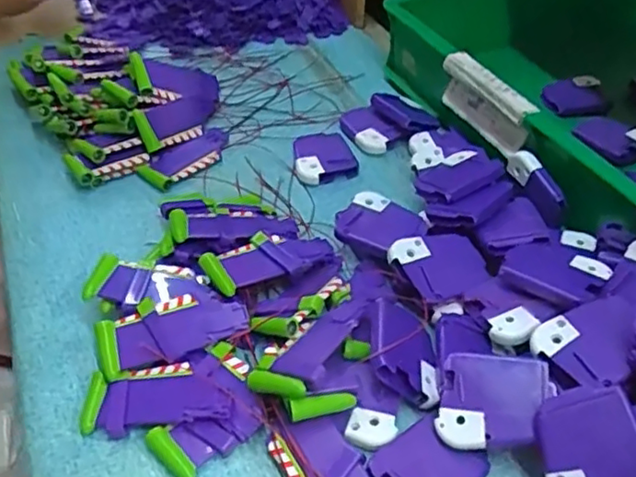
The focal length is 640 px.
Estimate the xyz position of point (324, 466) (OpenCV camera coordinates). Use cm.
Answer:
(0.4, 12.2, 34.2)

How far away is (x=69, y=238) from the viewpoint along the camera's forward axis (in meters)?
0.49

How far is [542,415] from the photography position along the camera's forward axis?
331mm

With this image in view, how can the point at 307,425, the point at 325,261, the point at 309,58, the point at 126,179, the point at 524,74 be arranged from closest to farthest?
1. the point at 307,425
2. the point at 325,261
3. the point at 126,179
4. the point at 309,58
5. the point at 524,74

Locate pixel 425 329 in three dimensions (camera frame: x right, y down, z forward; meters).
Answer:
(0.070, 0.059, 0.414)

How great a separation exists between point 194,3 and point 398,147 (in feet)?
0.99

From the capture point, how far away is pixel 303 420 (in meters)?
0.36

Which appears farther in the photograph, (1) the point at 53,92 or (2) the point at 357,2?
(2) the point at 357,2

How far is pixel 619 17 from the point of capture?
0.79 meters

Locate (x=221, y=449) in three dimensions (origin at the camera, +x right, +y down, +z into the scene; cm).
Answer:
(-5.4, 11.7, 35.6)

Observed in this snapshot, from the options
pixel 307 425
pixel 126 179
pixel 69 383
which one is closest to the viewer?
pixel 307 425

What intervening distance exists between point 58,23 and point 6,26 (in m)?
0.07

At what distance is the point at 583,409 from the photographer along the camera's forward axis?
0.33 m

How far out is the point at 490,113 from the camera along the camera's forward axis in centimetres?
51.8

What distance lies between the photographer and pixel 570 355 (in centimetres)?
34.9

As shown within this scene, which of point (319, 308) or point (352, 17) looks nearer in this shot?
point (319, 308)

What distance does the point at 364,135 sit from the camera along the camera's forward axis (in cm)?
56.3

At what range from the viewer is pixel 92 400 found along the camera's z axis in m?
0.38

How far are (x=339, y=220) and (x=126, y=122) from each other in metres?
0.21

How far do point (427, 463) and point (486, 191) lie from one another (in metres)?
0.21

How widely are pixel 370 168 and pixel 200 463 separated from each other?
0.29 meters

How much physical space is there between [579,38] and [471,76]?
390 millimetres
